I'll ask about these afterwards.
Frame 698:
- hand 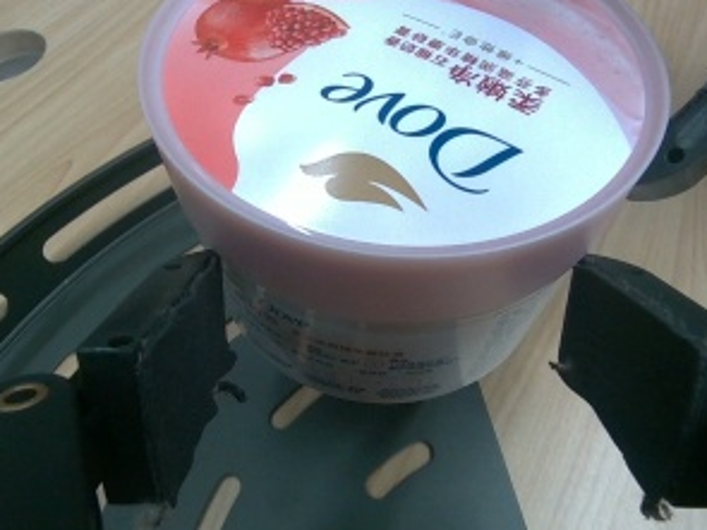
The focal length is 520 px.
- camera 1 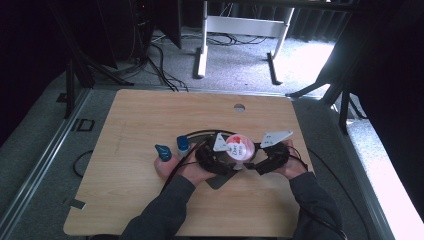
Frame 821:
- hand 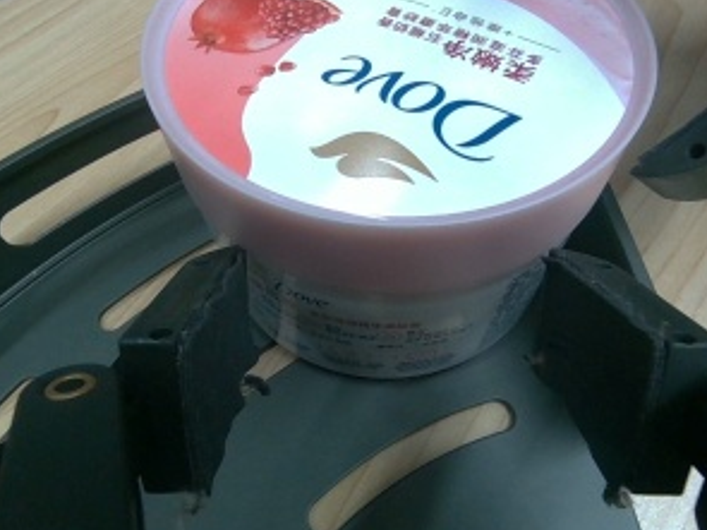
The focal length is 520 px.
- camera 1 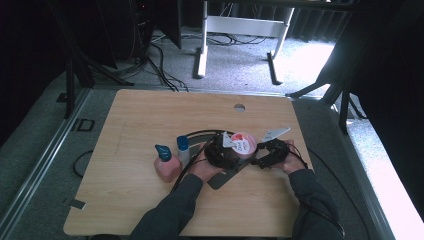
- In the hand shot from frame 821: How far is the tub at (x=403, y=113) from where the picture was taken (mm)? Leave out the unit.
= 89
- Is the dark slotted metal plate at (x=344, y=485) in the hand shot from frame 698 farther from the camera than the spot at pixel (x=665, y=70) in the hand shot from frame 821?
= no
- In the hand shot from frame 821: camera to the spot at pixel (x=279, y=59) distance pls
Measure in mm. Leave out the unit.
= 96
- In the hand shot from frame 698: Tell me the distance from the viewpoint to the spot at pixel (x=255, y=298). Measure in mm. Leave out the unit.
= 91
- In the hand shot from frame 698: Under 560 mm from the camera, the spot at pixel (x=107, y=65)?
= yes
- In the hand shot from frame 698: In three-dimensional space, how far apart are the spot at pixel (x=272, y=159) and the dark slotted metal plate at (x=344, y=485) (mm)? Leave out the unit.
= 130
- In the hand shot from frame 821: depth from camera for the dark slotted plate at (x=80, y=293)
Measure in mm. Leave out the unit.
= 150
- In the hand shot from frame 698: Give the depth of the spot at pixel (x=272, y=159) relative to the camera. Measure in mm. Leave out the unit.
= 75
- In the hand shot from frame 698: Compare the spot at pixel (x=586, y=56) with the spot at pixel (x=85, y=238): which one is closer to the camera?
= spot at pixel (x=586, y=56)
